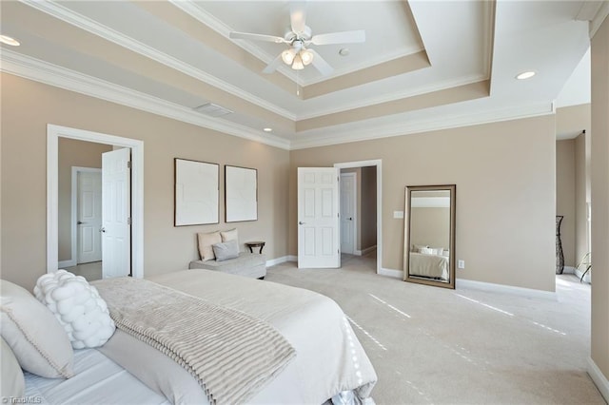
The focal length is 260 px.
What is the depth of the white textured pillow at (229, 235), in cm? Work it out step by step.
Opposite edges: (220, 235), (238, 235)
Physical span ≈ 29.7 cm
Span in pixels = 238 - 220 = 18 px
Depth = focal length × physical span / span in pixels = 260 × 29.7 / 18 = 429.0 cm
